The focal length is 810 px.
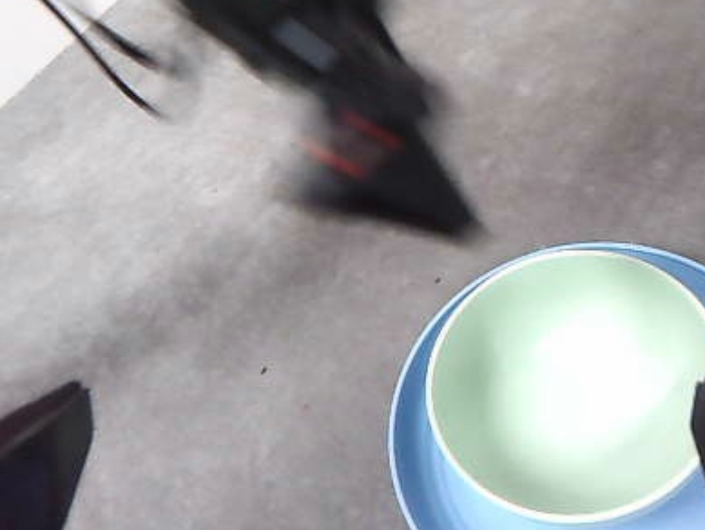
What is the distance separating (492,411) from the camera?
421mm

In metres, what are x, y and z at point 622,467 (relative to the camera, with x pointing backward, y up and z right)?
(-0.390, -0.096, 0.128)

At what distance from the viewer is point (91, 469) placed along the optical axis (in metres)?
0.520

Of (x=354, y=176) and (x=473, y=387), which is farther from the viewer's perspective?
(x=473, y=387)

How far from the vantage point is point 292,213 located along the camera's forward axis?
23.07 inches

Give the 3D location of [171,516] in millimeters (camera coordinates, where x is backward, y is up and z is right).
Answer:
(-479, -141, -102)

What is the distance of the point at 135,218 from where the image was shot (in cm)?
64.8

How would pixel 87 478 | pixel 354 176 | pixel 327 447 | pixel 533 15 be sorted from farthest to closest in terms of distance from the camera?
pixel 533 15 > pixel 87 478 > pixel 327 447 > pixel 354 176

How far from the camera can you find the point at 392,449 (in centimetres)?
42.5

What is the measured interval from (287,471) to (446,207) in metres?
0.224

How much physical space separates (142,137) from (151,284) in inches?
6.78

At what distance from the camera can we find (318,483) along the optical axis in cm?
45.6

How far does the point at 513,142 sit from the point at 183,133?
0.293m

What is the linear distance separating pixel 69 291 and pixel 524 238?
13.49 inches

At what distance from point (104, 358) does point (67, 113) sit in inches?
12.11

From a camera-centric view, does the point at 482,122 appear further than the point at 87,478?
Yes

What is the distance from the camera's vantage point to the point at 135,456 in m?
0.513

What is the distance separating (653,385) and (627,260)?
6.4 cm

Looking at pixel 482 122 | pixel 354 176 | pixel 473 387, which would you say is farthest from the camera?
pixel 482 122

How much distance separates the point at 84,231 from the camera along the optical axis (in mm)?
660

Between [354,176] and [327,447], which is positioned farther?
[327,447]

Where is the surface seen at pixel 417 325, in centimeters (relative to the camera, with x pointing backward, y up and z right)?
(-49.0, -3.6, 3.9)

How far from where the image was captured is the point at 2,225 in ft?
2.317
